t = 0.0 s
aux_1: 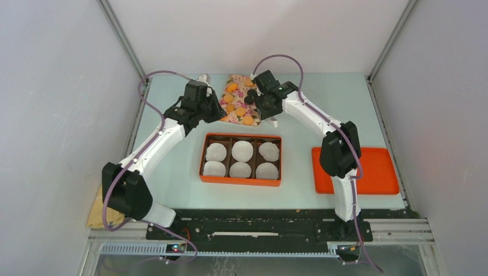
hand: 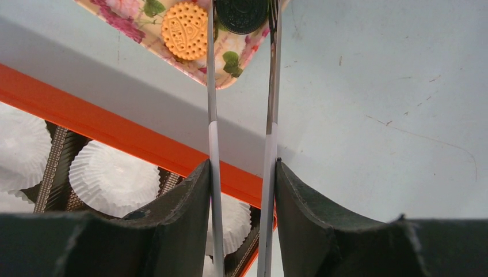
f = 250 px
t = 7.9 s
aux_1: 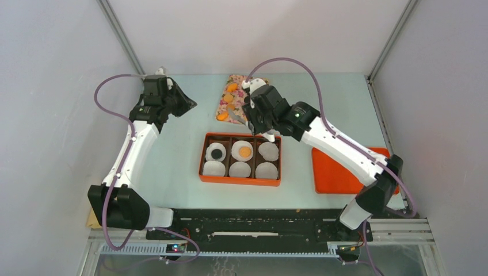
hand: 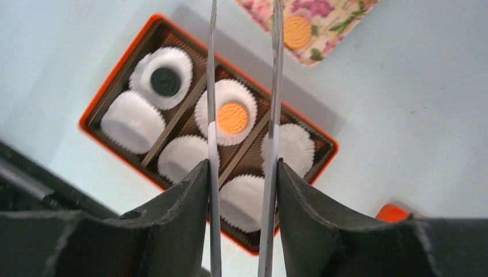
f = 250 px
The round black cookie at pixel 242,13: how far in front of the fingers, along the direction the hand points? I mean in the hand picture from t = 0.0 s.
0.142 meters
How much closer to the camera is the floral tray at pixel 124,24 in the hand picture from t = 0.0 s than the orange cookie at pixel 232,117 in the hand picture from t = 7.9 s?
0.160 meters
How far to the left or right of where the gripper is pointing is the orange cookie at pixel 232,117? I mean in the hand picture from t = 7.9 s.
left: 0.018 meters
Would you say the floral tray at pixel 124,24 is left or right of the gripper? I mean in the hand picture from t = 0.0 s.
left
